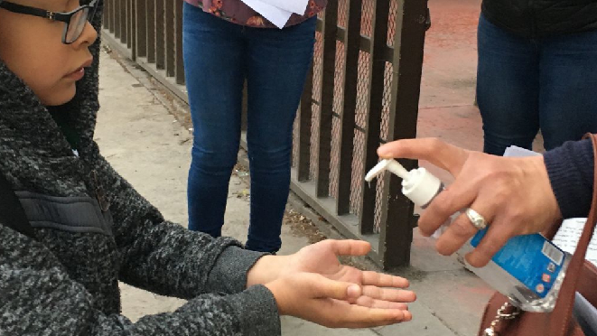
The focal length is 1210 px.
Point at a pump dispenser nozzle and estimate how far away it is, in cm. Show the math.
Location: (410, 181)
Edge pixels: (376, 166), (438, 193)
Size in the image = sqrt((438 - 376)**2 + (193 - 166)**2) = 68 px
Actual size ~ 6.2 cm
Distance = focal length * actual size / size in the image = 1210 * 6.2 / 68 = 110.3 cm
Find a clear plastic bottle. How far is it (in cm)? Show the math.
Location: (511, 263)
Edge pixels: (379, 162), (557, 295)
Size in the image = sqrt((557 - 379)**2 + (295 - 162)**2) = 222 px
Actual size ~ 20.1 cm
Distance = focal length * actual size / size in the image = 1210 * 20.1 / 222 = 109.6 cm
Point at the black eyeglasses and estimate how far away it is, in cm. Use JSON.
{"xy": [66, 17], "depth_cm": 116.7}
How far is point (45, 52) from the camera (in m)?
1.172
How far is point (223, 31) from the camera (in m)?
1.909
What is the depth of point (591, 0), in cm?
184.3
